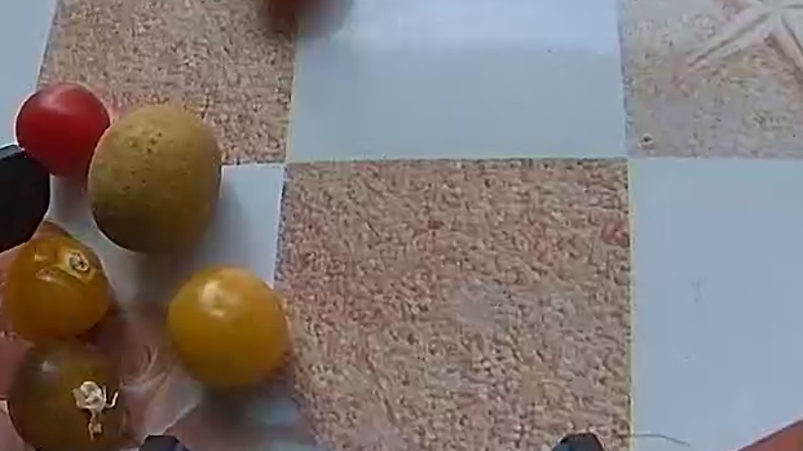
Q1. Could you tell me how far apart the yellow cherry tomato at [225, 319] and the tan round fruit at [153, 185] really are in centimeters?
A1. 2.8 cm

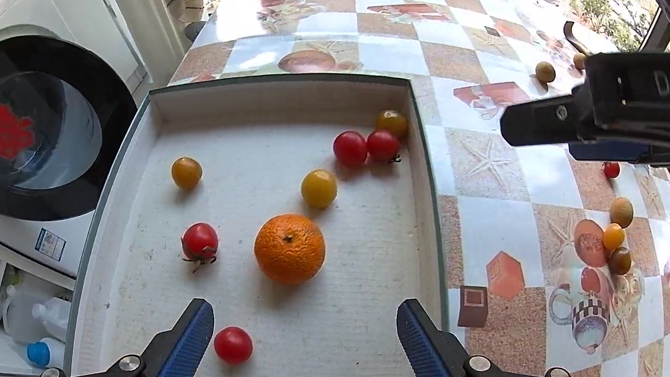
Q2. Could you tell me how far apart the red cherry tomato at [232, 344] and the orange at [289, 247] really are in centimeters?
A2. 5.7 cm

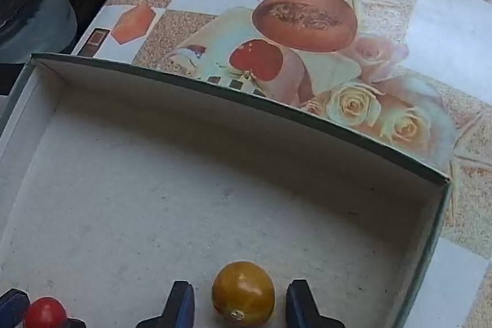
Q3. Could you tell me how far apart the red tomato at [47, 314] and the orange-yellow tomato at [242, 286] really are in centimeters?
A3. 9.7 cm

